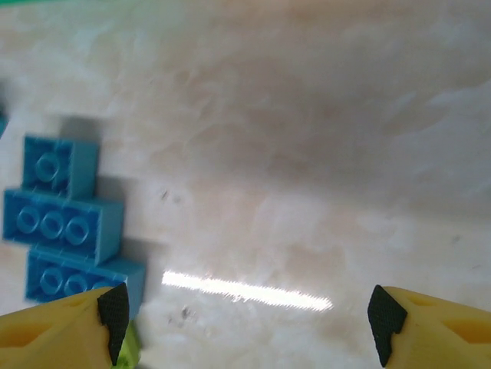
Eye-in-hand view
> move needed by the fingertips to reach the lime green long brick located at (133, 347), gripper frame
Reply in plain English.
It needs 6.9cm to the left, 9.5cm down and 5.4cm forward.
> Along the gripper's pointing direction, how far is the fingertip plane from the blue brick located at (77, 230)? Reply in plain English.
I'd say 7.3cm.
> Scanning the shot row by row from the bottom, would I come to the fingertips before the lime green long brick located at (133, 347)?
No.
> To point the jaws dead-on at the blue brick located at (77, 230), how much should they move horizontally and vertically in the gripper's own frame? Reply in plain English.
In the tool frame, pointing the fingers straight at the blue brick located at (77, 230) calls for a shift of 9.5cm to the left and 2.3cm down.
